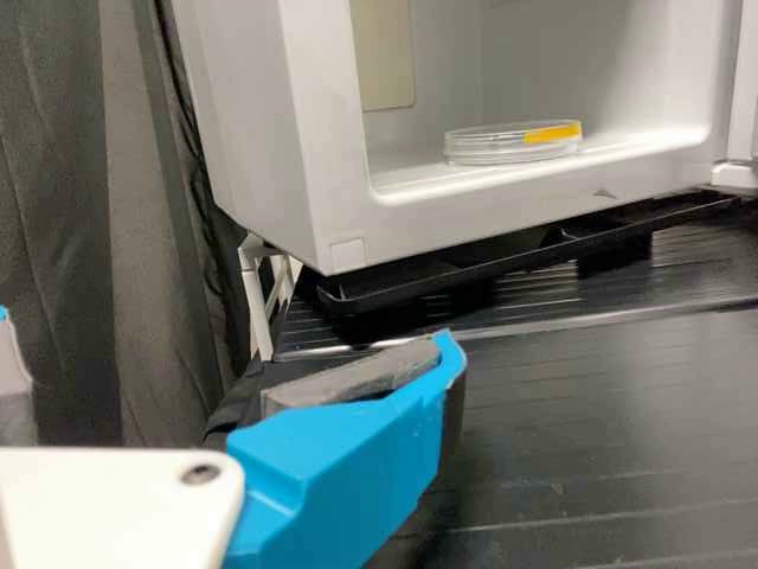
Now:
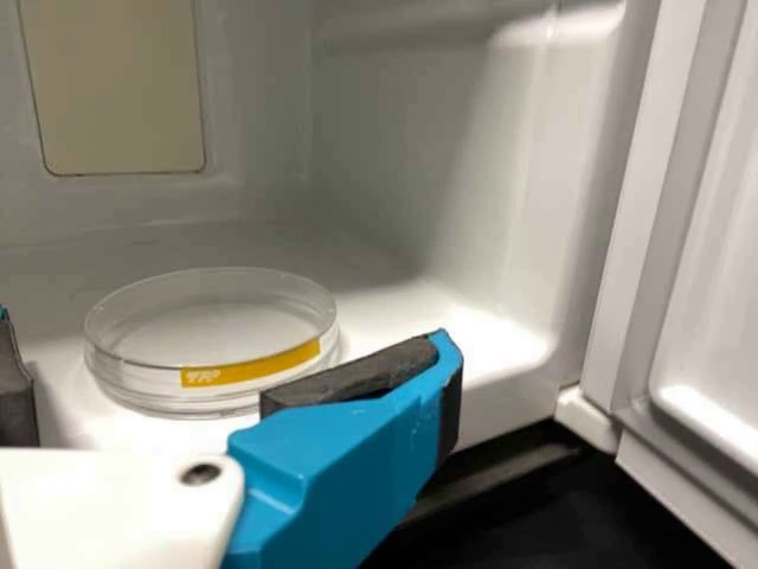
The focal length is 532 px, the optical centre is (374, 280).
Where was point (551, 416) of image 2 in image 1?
[708, 183]
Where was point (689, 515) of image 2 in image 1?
out of view
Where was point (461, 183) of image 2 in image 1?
[625, 53]
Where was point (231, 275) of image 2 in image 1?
[487, 132]
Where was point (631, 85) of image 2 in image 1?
out of view
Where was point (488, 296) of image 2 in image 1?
[655, 119]
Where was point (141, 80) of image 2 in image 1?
[377, 45]
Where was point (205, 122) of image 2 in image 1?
[414, 70]
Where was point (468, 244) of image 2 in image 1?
[635, 91]
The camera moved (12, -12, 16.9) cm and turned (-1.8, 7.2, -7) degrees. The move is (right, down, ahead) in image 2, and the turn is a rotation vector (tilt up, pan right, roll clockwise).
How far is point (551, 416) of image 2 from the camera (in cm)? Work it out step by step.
Same point in image 1: (708, 183)
Lens distortion: small
With the camera's turn undone = (708, 183) rotated by (1.8, -7.2, 7) degrees = (632, 208)
Parallax in y = 208 - 416 = -208 px
Pixels from centre = 208 - 280 = -72 px
Depth = (focal length * move down - pixels from centre * move ahead) / parallax = (532 * (-12) - (-72) * 16.9) / (-208) = (-6384 - (-1216.8)) / (-208) = -5167.2 / (-208) = 24.8 cm
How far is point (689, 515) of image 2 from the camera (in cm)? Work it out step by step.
Same point in image 1: out of view, so can't triangulate
Estimated depth ≈ 18.3 cm
